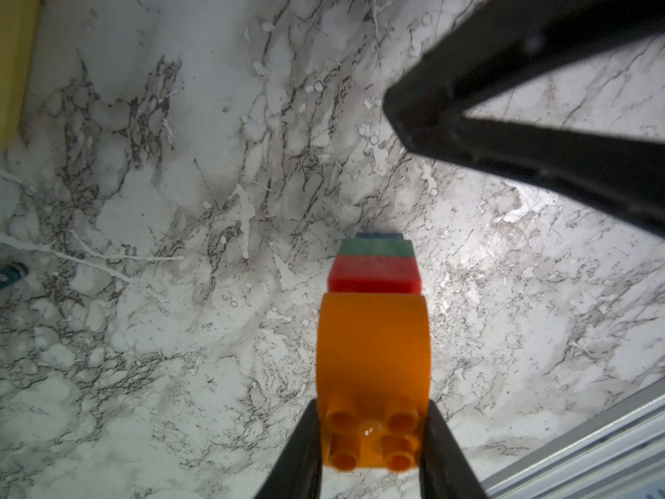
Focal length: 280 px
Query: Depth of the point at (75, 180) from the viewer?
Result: 198 mm
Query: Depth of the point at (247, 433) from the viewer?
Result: 266 mm
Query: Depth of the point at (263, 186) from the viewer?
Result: 179 mm
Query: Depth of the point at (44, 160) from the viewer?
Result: 196 mm
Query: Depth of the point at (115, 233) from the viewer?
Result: 208 mm
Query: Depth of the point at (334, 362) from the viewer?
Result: 76 mm
